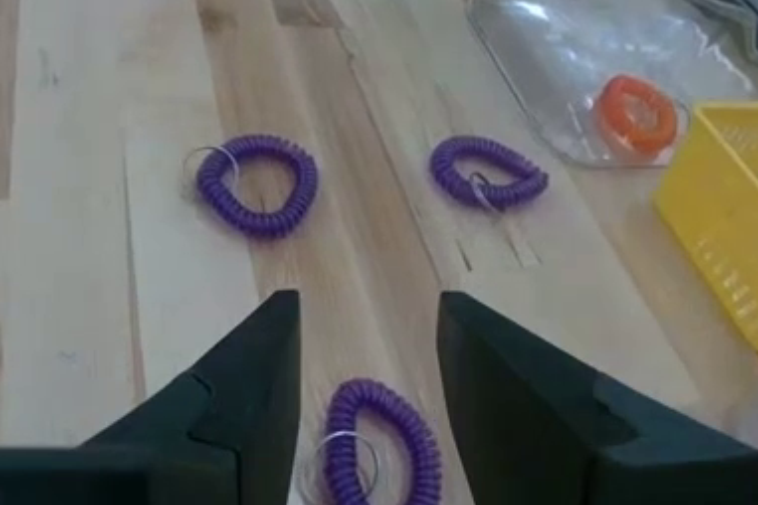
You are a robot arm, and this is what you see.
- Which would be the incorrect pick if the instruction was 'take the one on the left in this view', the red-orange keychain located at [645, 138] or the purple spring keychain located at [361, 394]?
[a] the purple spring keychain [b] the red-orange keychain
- [b] the red-orange keychain
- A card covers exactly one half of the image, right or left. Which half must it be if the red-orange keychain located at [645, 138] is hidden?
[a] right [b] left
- [a] right
